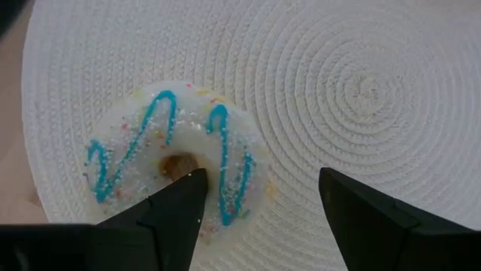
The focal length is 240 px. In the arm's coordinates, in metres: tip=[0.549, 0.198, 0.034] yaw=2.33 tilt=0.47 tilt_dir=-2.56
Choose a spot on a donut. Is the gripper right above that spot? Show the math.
Donut: pixel (176, 120)
Going straight down, the gripper lands at: (264, 180)
Error right in the picture ≈ -0.037 m
Error up in the picture ≈ 0.024 m
Picture right, in the arm's axes = (cos(yaw), sin(yaw)) = (cos(2.33), sin(2.33)) = (-0.688, 0.725)
Picture up, in the arm's axes = (-sin(yaw), cos(yaw)) = (-0.725, -0.688)
Move = error right · picture right + error up · picture up = -0.037 · (-0.688, 0.725) + 0.024 · (-0.725, -0.688) = (0.008, -0.043) m
New position = tip + move = (0.549, 0.198) + (0.008, -0.043) = (0.557, 0.155) m
Distance to move = √(0.008² + (-0.043)²) = 0.044 m
Lined up (within 0.02 m)? 0.044 ≥ 0.02, so no
